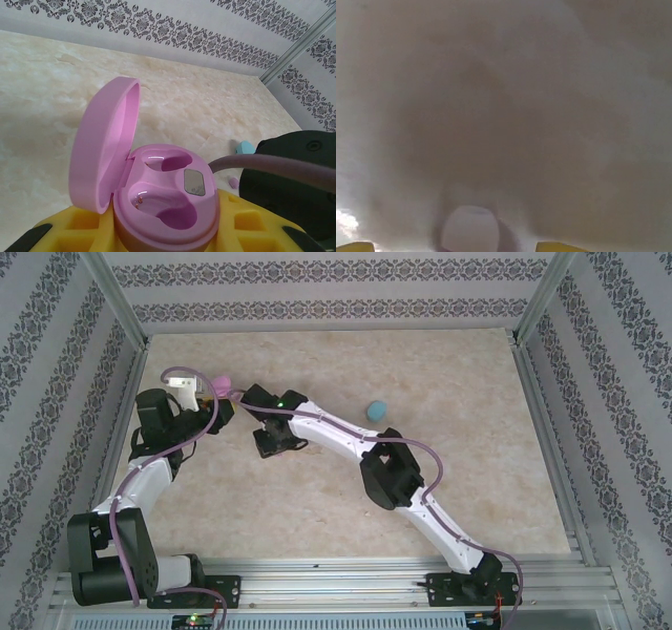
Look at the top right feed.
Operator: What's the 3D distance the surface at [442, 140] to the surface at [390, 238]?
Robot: A straight line from the surface at [442, 140] to the surface at [390, 238] would be 2.8 centimeters long.
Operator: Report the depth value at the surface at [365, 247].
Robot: Along the camera's viewing axis, the surface at [365, 247] is 8.7 centimeters out.
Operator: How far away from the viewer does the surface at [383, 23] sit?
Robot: The camera is separated from the surface at [383, 23] by 9.5 centimeters.
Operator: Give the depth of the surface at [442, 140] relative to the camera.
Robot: From the lens, the surface at [442, 140] is about 10.1 centimeters away.
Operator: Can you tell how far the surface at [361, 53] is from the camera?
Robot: The surface at [361, 53] lies at roughly 9.7 centimeters from the camera.
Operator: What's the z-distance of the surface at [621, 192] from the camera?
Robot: From where the picture was taken, the surface at [621, 192] is about 10.4 centimeters away.
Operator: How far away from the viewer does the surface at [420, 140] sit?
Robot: From the viewpoint of this photo, the surface at [420, 140] is 10.1 centimeters away.
